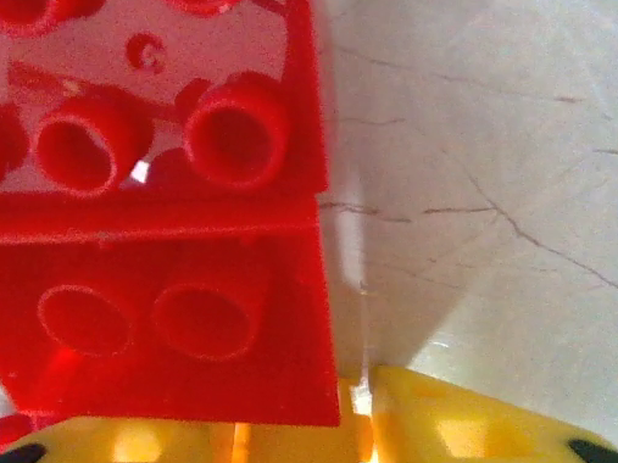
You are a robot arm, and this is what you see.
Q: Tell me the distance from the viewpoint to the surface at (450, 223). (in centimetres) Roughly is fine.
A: Roughly 7 centimetres from the viewpoint.
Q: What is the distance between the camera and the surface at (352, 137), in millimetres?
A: Approximately 66 millimetres.
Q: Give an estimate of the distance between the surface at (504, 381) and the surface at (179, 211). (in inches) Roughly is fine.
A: 3 inches
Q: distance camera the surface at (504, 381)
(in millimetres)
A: It's roughly 89 millimetres from the lens.
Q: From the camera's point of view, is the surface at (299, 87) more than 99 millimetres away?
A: no
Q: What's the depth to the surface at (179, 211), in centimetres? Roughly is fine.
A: The camera is 5 centimetres from the surface at (179, 211).
